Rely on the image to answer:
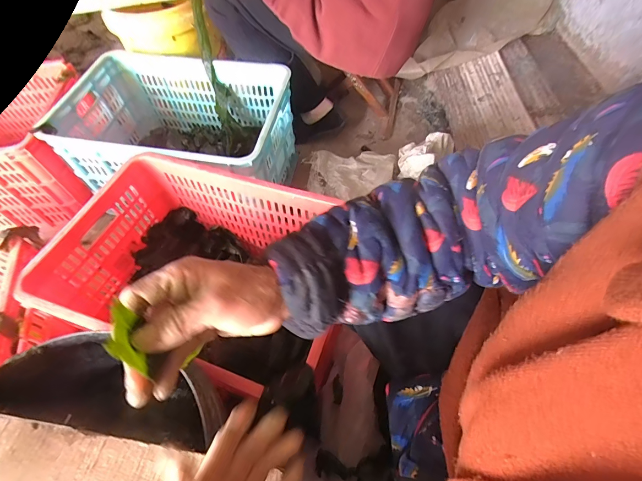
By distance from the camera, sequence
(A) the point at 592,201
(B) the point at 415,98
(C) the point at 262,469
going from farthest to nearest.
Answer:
(B) the point at 415,98
(C) the point at 262,469
(A) the point at 592,201

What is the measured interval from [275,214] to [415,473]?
0.533m

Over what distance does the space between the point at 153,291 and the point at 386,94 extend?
1382 millimetres

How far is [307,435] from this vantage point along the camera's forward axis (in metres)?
0.609

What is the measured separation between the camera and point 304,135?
3.845ft

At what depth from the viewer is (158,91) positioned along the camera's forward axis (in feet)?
3.454

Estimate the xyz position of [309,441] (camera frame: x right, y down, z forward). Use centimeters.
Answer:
(-2.1, 35.5, 60.9)

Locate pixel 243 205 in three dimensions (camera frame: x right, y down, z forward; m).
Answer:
(-0.169, -0.076, 0.747)

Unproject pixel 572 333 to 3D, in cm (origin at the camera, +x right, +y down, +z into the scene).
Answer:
(12.6, 4.6, 17.2)

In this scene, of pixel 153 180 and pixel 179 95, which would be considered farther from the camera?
pixel 179 95

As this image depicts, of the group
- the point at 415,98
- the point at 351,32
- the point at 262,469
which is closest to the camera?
the point at 262,469

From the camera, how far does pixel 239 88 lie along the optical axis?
39.20 inches

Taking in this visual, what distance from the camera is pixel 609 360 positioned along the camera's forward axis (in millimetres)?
140

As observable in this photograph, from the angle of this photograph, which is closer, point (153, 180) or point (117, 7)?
point (153, 180)

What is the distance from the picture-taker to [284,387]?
1.487ft

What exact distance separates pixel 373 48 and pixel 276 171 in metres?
0.416

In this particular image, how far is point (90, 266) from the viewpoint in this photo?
699mm

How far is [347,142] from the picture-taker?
1247 millimetres

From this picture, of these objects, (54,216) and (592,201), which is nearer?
(592,201)

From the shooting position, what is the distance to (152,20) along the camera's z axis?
95.8 cm

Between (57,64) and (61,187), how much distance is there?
1.143 feet

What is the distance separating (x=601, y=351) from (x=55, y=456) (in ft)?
1.415

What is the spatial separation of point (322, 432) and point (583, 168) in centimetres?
57.7
